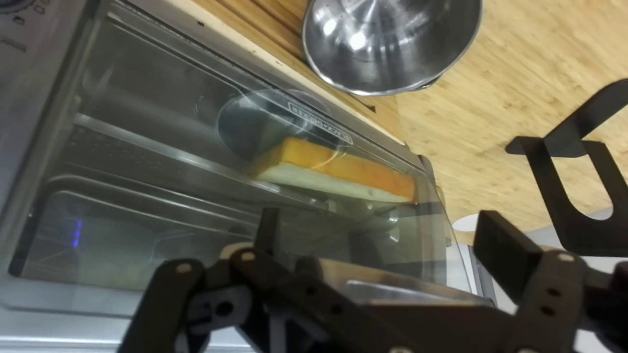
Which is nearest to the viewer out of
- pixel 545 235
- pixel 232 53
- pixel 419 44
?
pixel 232 53

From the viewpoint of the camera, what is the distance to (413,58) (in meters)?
0.28

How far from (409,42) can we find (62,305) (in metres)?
0.28

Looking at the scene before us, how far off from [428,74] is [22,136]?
260mm

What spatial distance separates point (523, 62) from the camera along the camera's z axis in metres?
0.34

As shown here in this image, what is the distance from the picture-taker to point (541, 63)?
34.1 centimetres

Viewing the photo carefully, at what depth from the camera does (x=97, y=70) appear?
0.19 m

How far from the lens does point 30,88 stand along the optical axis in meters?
0.16

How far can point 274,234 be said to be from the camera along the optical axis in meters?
0.13

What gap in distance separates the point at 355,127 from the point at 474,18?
11.6cm

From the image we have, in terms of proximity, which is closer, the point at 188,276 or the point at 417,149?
the point at 188,276

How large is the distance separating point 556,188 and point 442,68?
0.25 metres

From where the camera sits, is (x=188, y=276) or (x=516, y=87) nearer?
(x=188, y=276)

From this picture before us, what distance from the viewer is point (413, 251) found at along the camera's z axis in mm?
326

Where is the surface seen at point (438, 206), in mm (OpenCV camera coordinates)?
(121, 27, 347)

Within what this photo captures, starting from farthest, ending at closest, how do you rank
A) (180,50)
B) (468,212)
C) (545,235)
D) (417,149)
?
(545,235) → (468,212) → (417,149) → (180,50)

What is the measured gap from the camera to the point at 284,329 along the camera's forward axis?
9.7 cm

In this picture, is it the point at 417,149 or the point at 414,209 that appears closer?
the point at 414,209

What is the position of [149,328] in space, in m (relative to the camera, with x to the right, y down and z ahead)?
(-0.038, 0.035, 0.083)

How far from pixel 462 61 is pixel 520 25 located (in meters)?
0.05

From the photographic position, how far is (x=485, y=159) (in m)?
0.50

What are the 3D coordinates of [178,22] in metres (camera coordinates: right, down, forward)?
(-0.081, -0.093, 0.216)

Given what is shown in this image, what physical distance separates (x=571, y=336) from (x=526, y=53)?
330mm
